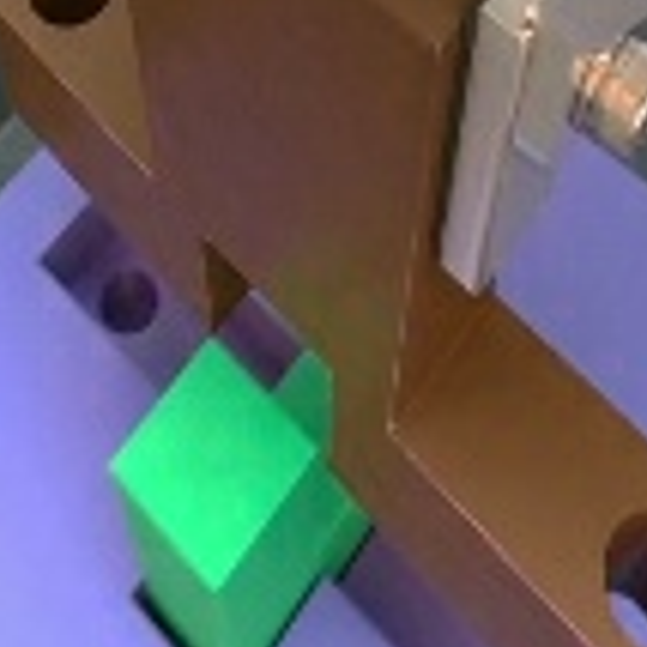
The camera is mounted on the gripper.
Say whether pixel (396, 63) sits closer to the lens than pixel (323, 244) does.
[a] No
[b] Yes
=> [b]
What's the depth to pixel (456, 287)?
[a] 27.8 inches
[b] 13.1 inches
[c] 6.1 inches
=> [c]
How far is pixel (619, 571) from where the picture was taken?
[a] 7.2 inches
[b] 4.5 inches
[c] 11.4 inches
=> [a]
How far is pixel (619, 571) to pixel (371, 541)?
[a] 6.0 inches
[b] 3.6 inches
=> [b]
